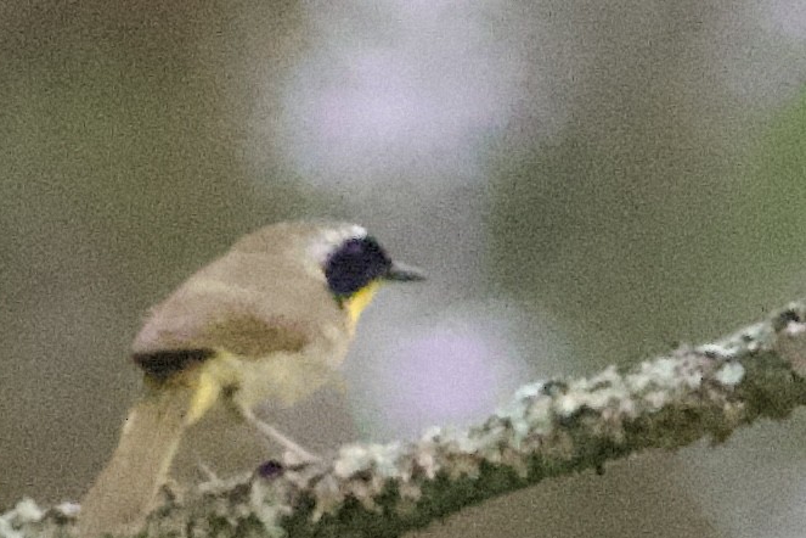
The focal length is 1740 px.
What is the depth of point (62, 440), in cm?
45.4
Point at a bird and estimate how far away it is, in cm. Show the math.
Pixel: (237, 352)
Opposite edges: (77, 527), (361, 228)
Apparent size = √((361 - 77)² + (527 - 228)²) = 412 px
True size ≈ 10.3 cm
Depth = focal length · true size / apparent size = 1740 · 10.3 / 412 = 43.5 cm
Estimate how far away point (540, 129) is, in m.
0.46
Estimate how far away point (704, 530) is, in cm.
44.4
